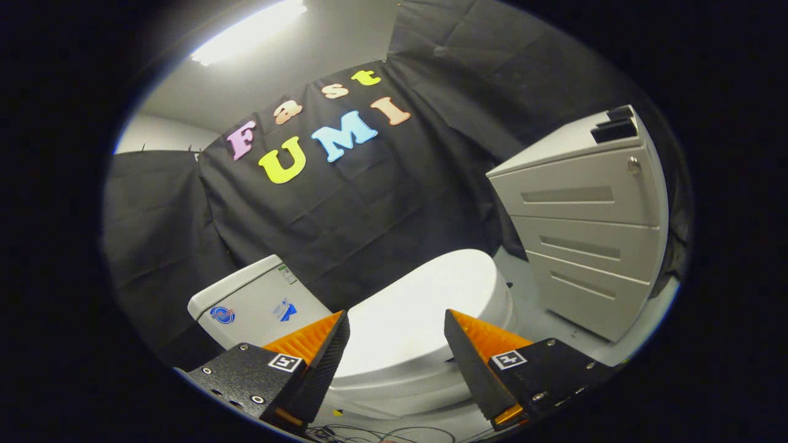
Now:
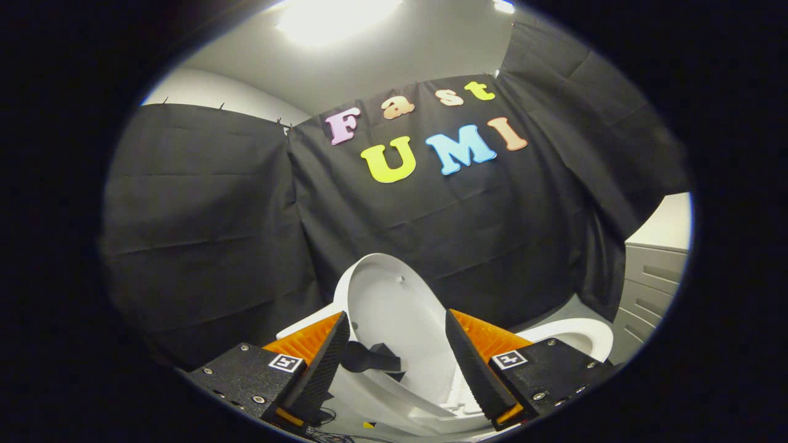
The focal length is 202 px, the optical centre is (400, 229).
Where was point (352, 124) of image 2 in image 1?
[249, 137]
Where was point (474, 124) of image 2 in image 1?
[356, 110]
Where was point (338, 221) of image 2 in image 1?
[249, 227]
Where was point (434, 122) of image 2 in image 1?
[320, 116]
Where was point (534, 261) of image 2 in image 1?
[440, 223]
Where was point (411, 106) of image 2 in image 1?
[299, 107]
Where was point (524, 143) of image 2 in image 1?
[407, 115]
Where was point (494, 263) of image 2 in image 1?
[396, 232]
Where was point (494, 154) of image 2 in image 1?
[375, 132]
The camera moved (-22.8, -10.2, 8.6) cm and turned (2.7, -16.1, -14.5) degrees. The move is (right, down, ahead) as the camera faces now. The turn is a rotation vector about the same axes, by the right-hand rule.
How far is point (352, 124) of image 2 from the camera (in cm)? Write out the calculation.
Match in image 1: (249, 137)
Lens distortion: too large to triangulate
Estimated depth ≈ 117.5 cm
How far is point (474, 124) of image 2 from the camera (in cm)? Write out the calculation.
Match in image 1: (356, 110)
Lens distortion: too large to triangulate
Estimated depth ≈ 108.1 cm
